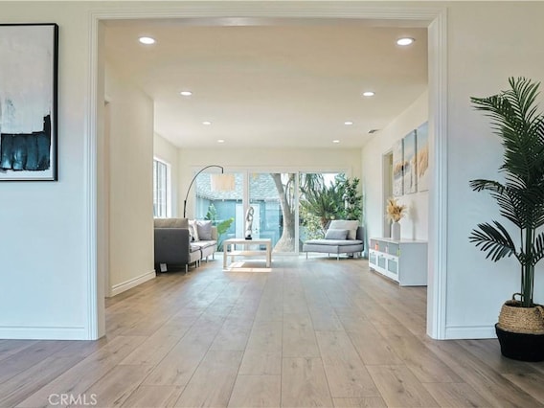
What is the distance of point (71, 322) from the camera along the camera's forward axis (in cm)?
301

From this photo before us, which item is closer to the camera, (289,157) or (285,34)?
(285,34)

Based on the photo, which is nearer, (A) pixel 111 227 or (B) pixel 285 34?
(B) pixel 285 34

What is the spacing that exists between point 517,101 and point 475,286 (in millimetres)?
1248

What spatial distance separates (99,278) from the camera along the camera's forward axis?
3.03m

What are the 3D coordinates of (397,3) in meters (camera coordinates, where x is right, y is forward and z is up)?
(0.85, 2.94, 1.36)

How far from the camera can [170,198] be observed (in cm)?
989

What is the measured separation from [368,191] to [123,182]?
5.79 m

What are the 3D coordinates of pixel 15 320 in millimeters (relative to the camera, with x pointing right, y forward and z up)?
(-1753, 3042, -797)

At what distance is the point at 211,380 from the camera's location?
222 cm

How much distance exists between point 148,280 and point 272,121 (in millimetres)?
3277

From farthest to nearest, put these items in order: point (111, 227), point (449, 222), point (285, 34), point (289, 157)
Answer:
point (289, 157)
point (111, 227)
point (285, 34)
point (449, 222)

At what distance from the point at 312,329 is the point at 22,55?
9.16 ft

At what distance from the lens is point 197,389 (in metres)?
2.11

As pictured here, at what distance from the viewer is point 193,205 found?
33.4 ft

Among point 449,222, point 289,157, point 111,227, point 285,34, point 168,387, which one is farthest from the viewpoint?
point 289,157

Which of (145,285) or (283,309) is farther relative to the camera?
(145,285)

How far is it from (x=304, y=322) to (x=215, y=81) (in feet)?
10.2

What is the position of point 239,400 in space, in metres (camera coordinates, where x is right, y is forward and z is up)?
(-0.14, 1.96, -0.88)

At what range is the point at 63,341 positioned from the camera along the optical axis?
2.96 meters

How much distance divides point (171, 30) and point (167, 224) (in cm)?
396

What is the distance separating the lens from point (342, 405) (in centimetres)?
191

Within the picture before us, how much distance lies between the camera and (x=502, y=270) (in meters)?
2.98
